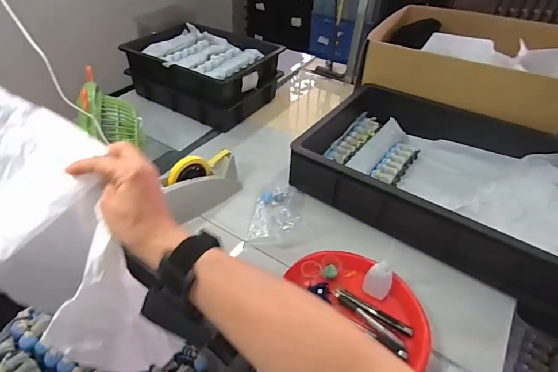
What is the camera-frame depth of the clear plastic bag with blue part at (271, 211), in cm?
80.6
